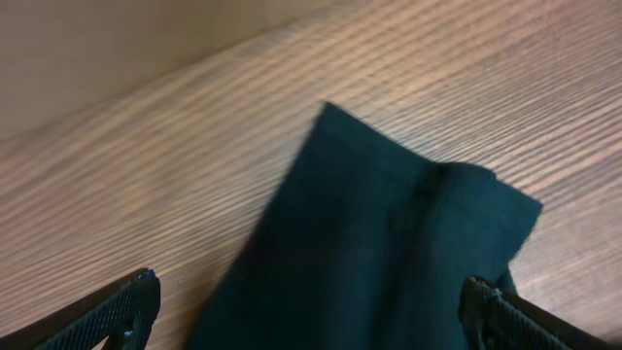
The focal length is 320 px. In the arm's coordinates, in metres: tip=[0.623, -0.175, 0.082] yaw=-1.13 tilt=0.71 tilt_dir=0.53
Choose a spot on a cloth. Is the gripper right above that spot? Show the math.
Cloth: at (387, 223)
Where the gripper would land: (320, 273)
Offset right in the picture ≈ 0.037 m
Offset up in the picture ≈ 0.028 m
Picture right, in the arm's axes = (cos(yaw), sin(yaw)) = (cos(-1.13), sin(-1.13)) = (0.427, -0.904)
Picture up, in the arm's axes = (-sin(yaw), cos(yaw)) = (0.904, 0.427)
Move = offset right · picture right + offset up · picture up = 0.037 · (0.427, -0.904) + 0.028 · (0.904, 0.427) = (0.041, -0.021) m
Target = tip + move = (0.623, -0.175) + (0.041, -0.021) = (0.664, -0.196) m
Distance to move = √(0.041² + (-0.021)²) = 0.046 m
Lined up (within 0.02 m)? 0.046 ≥ 0.02, so no
